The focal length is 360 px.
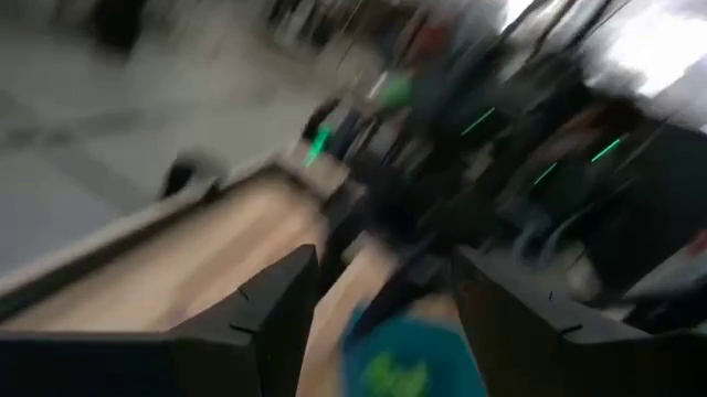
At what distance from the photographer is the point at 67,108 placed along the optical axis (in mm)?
2073

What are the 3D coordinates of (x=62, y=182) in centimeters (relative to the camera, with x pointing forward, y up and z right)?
(160.5, 8.6, -133.1)

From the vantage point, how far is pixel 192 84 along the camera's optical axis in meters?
3.164

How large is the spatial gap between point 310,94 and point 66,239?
347.4 cm

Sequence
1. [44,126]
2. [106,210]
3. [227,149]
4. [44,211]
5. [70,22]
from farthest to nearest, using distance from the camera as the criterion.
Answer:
[70,22]
[227,149]
[44,126]
[106,210]
[44,211]

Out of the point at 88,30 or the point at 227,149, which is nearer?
the point at 227,149

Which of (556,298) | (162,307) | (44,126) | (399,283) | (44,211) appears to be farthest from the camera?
(44,126)

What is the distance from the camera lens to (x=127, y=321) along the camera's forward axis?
36.5cm

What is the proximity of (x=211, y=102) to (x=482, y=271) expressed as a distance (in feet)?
10.989

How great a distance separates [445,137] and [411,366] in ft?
1.159

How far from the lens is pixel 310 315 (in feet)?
0.318

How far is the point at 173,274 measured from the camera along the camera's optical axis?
437 mm

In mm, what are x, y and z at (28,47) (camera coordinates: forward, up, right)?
(2379, 1031, -2197)

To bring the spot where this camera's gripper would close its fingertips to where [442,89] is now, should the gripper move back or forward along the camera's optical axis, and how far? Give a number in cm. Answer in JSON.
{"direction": "forward", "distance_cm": 15.9}

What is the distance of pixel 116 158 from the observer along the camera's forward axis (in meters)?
1.924

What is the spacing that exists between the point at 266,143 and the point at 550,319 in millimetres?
2994

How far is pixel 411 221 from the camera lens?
289 millimetres

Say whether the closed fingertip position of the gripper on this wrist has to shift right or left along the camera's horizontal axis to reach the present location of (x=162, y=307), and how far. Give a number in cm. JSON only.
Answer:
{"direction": "left", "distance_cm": 22.5}

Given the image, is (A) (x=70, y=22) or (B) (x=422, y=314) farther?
(A) (x=70, y=22)

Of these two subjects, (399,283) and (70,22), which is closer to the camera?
(399,283)

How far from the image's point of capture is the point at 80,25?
302.6 centimetres

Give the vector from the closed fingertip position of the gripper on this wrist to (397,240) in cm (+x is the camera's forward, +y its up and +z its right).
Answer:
(18.8, -1.4, 2.4)

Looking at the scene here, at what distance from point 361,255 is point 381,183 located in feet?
1.326

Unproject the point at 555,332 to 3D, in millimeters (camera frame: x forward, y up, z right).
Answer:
(60, -22, 34)

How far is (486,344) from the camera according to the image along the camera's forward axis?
8.4cm

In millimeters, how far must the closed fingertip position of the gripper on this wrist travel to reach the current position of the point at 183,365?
78

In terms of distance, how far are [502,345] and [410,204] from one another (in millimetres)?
207
